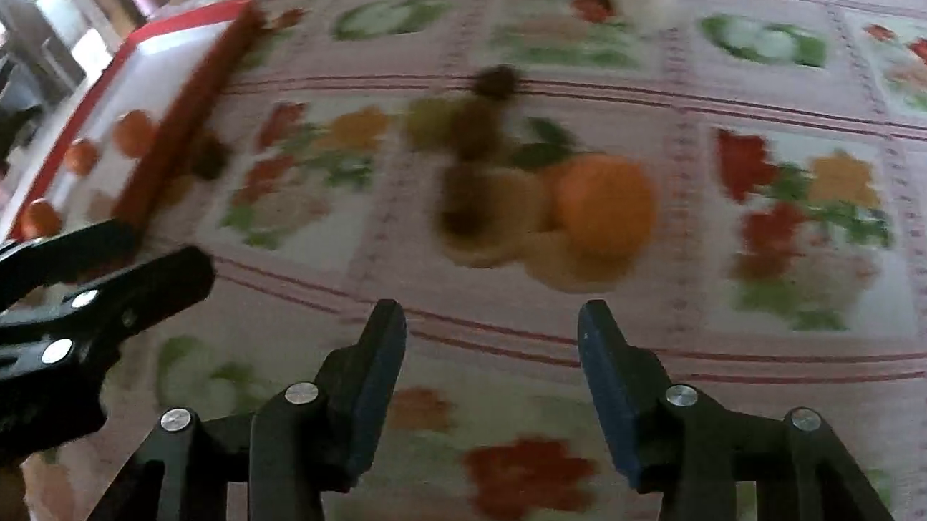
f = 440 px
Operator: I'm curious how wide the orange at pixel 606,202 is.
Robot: Around 0.040 meters
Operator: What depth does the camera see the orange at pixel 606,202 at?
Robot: Around 0.171 meters
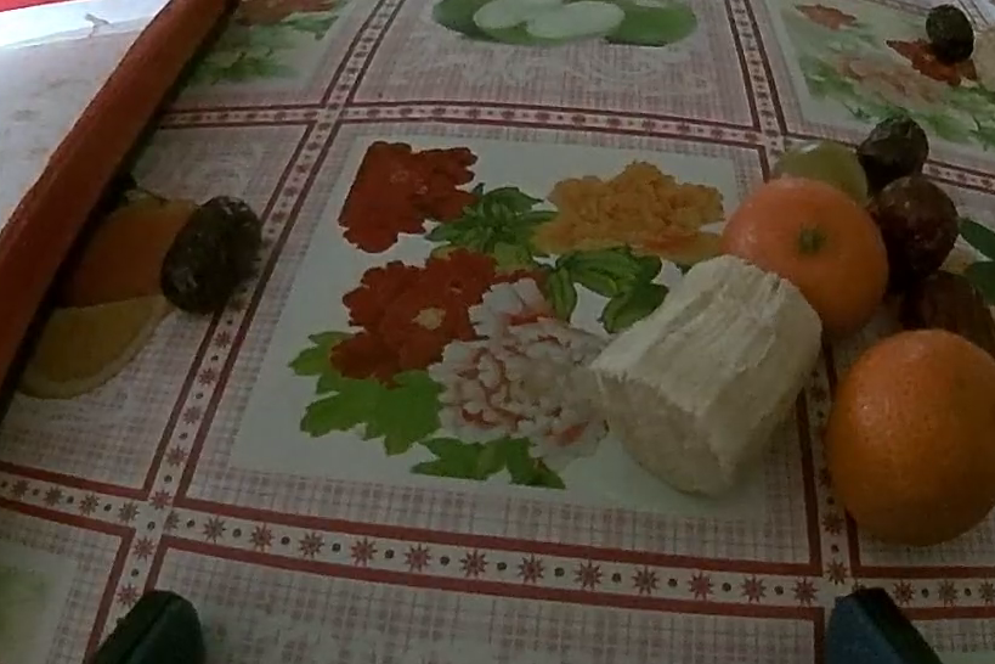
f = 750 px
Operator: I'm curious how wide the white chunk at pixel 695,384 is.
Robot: Around 0.026 meters
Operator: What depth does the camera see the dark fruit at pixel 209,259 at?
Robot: Around 0.144 meters
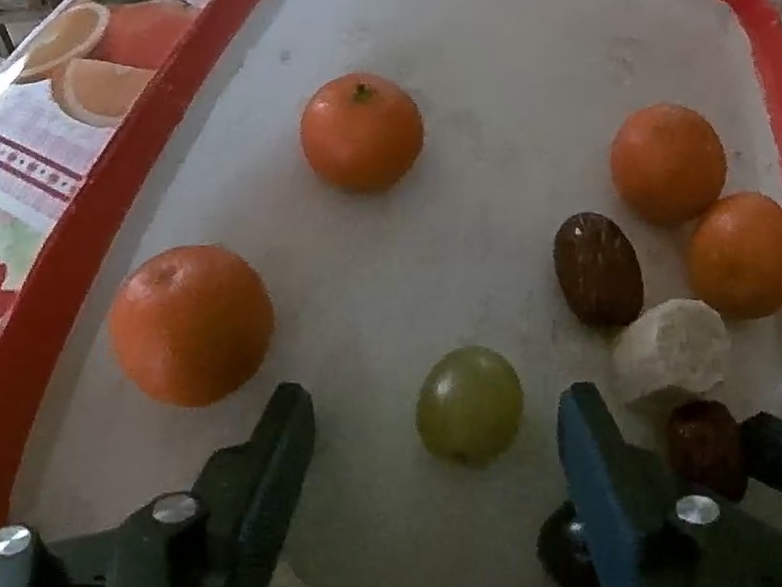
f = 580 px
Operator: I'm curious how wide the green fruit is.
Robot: Around 0.022 meters
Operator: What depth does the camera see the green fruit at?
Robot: Around 0.117 meters
